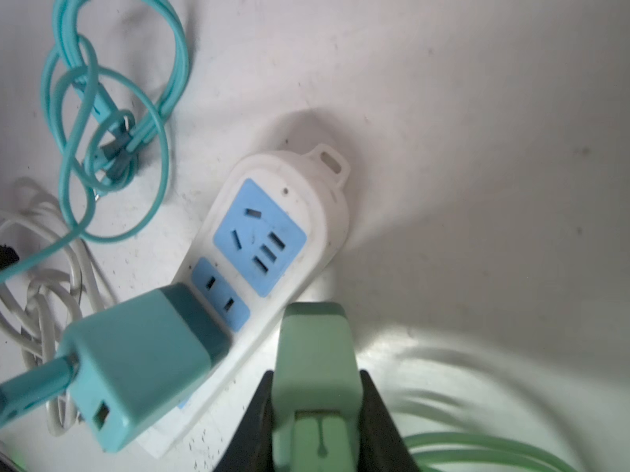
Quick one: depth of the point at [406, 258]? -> 111 mm, roughly.
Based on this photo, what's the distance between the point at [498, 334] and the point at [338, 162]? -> My estimate is 90 mm.
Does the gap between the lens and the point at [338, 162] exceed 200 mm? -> No.
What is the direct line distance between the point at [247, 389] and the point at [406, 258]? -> Close to 124 mm.
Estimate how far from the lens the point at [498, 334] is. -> The camera is 103 mm from the point at [498, 334].
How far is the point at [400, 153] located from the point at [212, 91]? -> 96 mm or so.
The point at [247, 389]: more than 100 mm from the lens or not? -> Yes.
